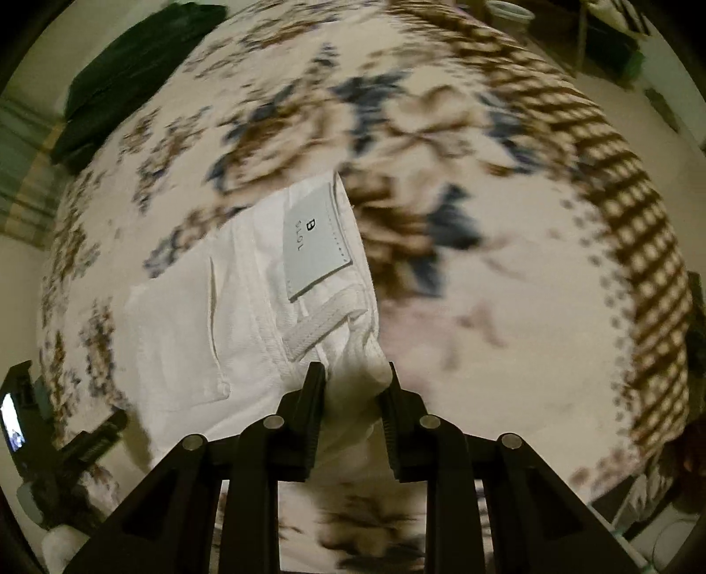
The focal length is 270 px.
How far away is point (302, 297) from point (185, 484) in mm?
127

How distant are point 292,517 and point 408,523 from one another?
112mm

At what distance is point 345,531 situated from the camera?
7.32 inches

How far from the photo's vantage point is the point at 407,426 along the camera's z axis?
0.249 feet

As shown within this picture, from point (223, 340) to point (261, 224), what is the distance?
0.093 m

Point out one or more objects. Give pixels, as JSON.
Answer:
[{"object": "dark garment", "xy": [131, 71]}, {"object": "blanket", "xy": [507, 273]}, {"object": "grey label", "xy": [316, 241]}]

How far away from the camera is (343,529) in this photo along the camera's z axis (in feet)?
0.613

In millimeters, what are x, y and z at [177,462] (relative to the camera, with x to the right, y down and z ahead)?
(-51, 47, 56)

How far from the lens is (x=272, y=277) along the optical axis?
7.02 inches

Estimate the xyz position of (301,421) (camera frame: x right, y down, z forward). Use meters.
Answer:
(-0.016, 0.039, 0.080)

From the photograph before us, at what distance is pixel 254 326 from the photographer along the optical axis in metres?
0.180

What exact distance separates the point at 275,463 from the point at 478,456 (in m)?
0.059

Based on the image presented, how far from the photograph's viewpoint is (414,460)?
0.215 feet

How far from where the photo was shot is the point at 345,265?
0.153 metres

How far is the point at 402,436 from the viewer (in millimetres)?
72
